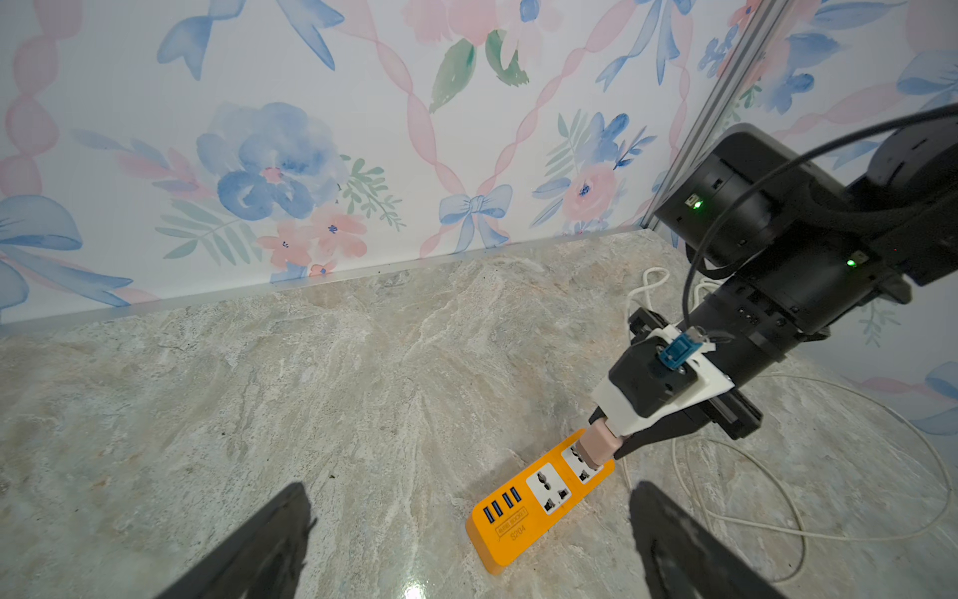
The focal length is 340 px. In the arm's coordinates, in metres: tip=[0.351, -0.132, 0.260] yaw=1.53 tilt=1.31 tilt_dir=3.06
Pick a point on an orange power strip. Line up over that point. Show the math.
Orange power strip: at (514, 516)
Where the gripper would land: below the picture
Error right in the picture ~ 0.073 m
Error up in the picture ~ 0.067 m
Picture right, in the arm's axes = (cos(yaw), sin(yaw)) = (cos(1.53), sin(1.53)) = (0.041, 0.999)
Picture up, in the arm's axes = (-sin(yaw), cos(yaw)) = (-0.999, 0.041)
Move = error right * picture right + error up * picture up = 0.073 * (0.041, 0.999) + 0.067 * (-0.999, 0.041) = (-0.064, 0.076) m
New position = tip + move = (0.351, -0.132) + (-0.064, 0.076) = (0.287, -0.056) m
Length of the move = sqrt((-0.064)**2 + 0.076**2) = 0.099 m
Already lined up (within 0.02 m)? 0.099 >= 0.02, so no
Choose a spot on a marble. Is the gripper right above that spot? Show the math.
Marble: at (390, 390)
Where the gripper would land: below the picture
Error right in the picture ~ -0.058 m
Error up in the picture ~ 0.196 m
Picture right, in the arm's axes = (cos(yaw), sin(yaw)) = (cos(1.53), sin(1.53)) = (0.041, 0.999)
Picture up, in the arm's axes = (-sin(yaw), cos(yaw)) = (-0.999, 0.041)
Move = error right * picture right + error up * picture up = -0.058 * (0.041, 0.999) + 0.196 * (-0.999, 0.041) = (-0.198, -0.050) m
New position = tip + move = (0.351, -0.132) + (-0.198, -0.050) = (0.153, -0.182) m
Length of the move = sqrt((-0.198)**2 + (-0.050)**2) = 0.204 m
Lined up (within 0.02 m)? 0.204 >= 0.02, so no
